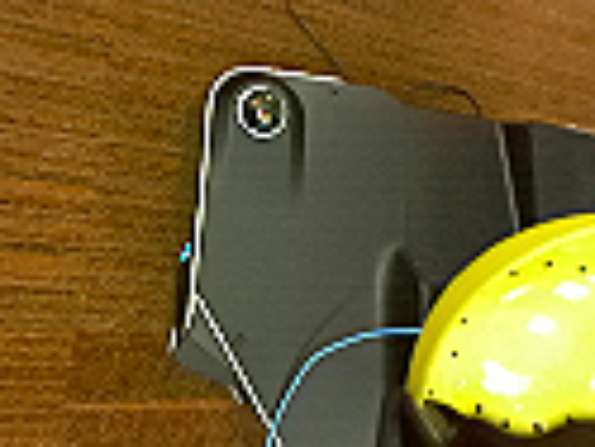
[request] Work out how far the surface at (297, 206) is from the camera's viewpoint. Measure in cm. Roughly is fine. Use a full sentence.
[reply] The z-distance from the camera to the surface at (297, 206) is 44 centimetres.
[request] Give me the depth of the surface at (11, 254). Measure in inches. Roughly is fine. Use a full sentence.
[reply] The surface at (11, 254) appears at a camera distance of 25 inches.
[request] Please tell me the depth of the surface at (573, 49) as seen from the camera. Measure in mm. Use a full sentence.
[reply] Seen from the camera, the surface at (573, 49) lies at a depth of 888 millimetres.
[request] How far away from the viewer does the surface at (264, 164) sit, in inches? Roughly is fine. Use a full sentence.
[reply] In camera coordinates, the surface at (264, 164) has a depth of 17 inches.
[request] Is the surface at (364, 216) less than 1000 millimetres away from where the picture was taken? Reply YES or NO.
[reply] YES.
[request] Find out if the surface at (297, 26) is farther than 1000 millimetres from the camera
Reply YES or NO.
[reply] NO.
